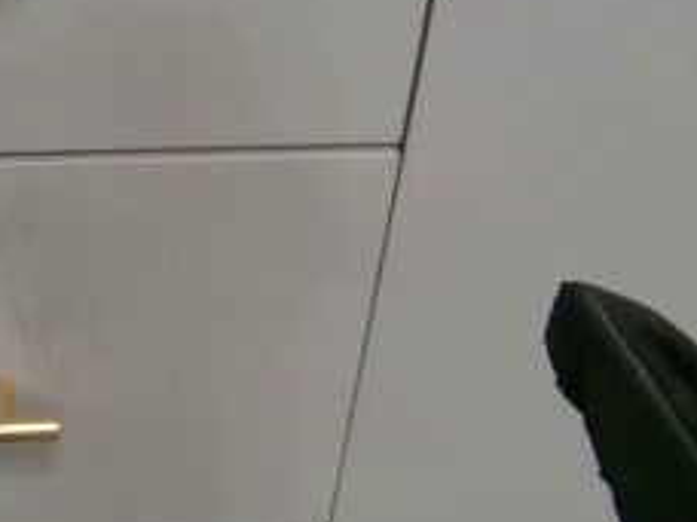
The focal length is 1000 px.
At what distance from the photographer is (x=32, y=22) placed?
307 mm

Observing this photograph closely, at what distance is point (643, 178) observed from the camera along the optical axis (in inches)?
16.19

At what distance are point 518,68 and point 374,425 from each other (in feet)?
0.602

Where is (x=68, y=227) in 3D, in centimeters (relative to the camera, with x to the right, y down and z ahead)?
(-10.3, -1.3, 35.9)

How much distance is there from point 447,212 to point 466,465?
0.532 feet

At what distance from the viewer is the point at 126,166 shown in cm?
34.9

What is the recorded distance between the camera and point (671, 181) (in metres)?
0.416

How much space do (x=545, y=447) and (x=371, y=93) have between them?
231mm

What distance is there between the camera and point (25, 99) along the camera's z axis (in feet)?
1.061

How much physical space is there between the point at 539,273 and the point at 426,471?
0.420 feet

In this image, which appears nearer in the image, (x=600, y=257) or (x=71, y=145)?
(x=71, y=145)

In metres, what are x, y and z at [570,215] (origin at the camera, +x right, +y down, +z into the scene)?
(0.080, -0.017, 0.416)

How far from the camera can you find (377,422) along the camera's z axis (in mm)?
473

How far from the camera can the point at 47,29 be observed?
310mm

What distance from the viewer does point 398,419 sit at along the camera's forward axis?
0.475 metres

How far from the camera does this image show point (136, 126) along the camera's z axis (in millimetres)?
341

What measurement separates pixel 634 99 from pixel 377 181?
0.298ft

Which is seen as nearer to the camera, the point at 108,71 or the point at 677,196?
the point at 108,71

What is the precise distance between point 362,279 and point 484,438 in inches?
5.07

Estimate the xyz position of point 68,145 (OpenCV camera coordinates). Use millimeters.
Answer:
(-97, -41, 338)
